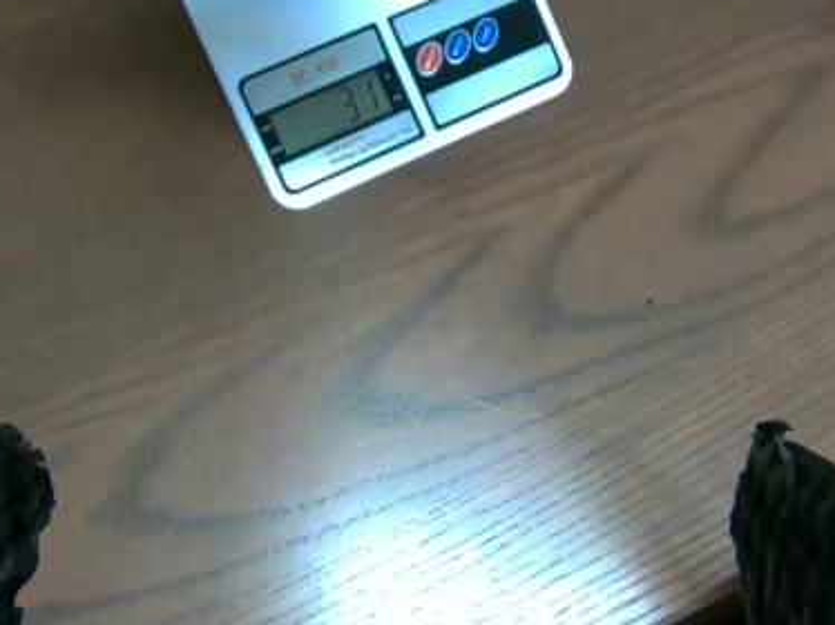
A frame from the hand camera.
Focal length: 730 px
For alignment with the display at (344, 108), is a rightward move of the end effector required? No.
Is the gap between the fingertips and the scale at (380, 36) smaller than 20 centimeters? No.
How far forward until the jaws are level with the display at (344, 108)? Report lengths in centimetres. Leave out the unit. 24.3
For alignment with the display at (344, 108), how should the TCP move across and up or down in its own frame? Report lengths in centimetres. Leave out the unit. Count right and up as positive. (-2.4, -2.4)
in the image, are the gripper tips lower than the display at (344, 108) Yes.
